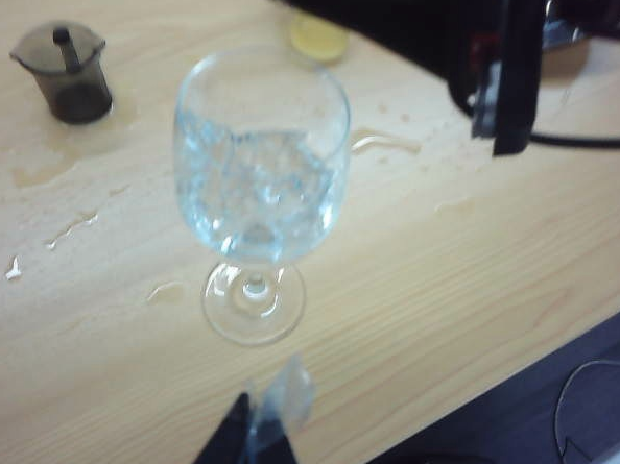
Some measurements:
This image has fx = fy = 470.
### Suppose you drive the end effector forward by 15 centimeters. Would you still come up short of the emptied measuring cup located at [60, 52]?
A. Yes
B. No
A. Yes

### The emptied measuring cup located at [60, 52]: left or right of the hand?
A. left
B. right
A. left

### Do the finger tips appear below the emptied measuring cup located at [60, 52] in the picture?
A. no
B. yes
B. yes

